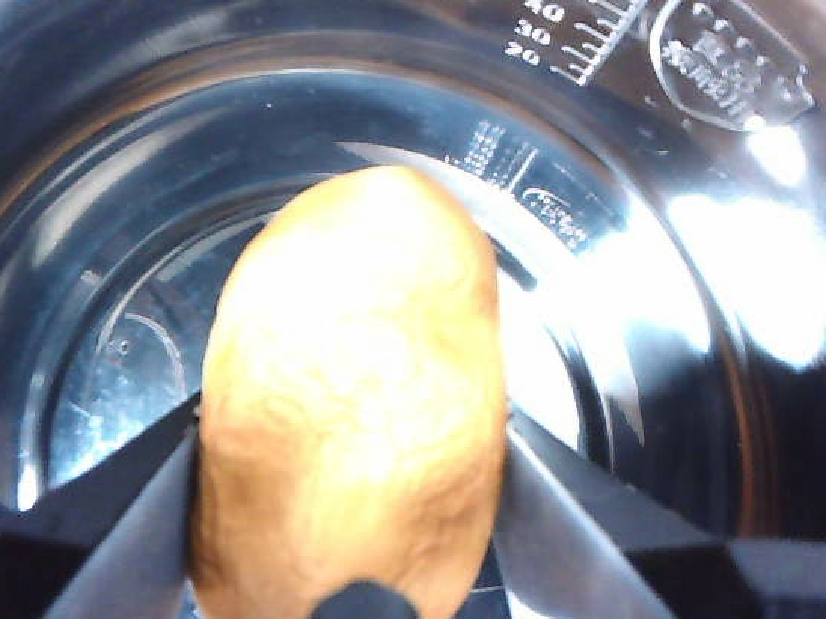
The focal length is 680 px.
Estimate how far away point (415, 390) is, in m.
0.092
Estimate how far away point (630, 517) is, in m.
0.088
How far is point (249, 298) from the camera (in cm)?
9.9
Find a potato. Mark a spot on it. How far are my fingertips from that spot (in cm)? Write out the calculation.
Where the fingertips would meet: pixel (355, 407), depth ≈ 13.4 cm
Potato: pixel (351, 422), depth ≈ 8.9 cm
Ahead = object depth - fingertip depth = 8.9 - 13.4 = -4.5 cm
Right of the fingertips ≈ 0.0 cm
Down from the fingertips ≈ -0.7 cm
Total distance = sqrt(ahead^2 + right^2 + down^2) = sqrt((-4.5)^2 + 0.0^2 + (-0.7)^2) = 4.6 cm
